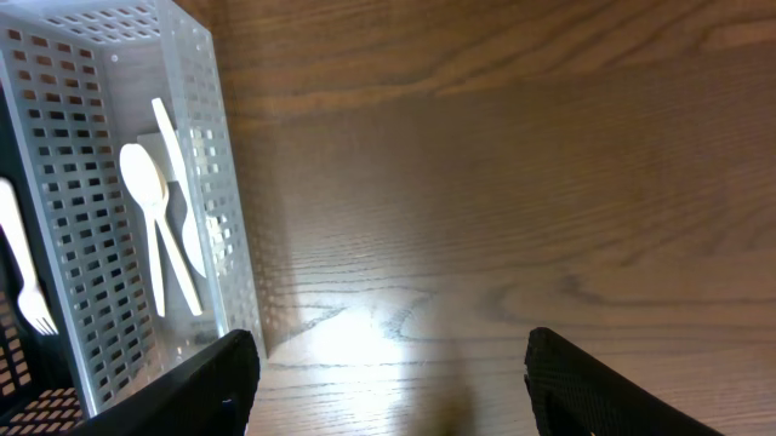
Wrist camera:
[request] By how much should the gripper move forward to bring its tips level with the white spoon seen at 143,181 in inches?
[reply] 9.9 inches
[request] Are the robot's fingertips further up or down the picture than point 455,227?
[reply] down
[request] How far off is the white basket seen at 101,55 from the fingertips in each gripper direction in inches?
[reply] 9.9 inches left, 2.3 inches up, 11.7 inches forward
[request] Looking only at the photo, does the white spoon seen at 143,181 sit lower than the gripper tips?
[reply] no
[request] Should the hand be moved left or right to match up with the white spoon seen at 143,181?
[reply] left
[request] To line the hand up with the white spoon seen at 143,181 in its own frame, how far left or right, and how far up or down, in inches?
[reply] 8.4 inches left, 1.7 inches down
